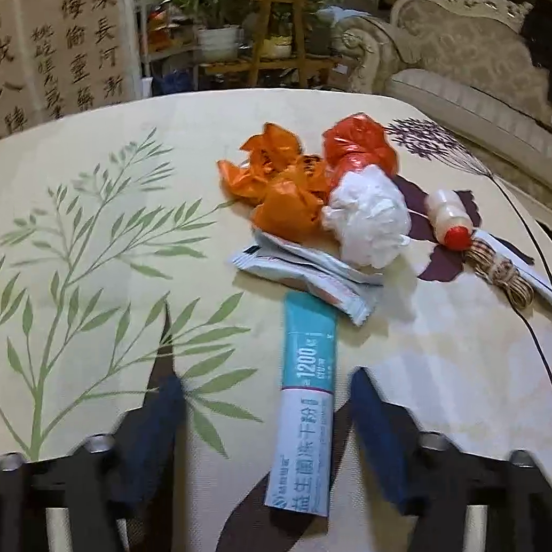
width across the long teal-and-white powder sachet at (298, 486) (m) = 0.02
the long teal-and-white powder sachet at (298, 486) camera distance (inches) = 4
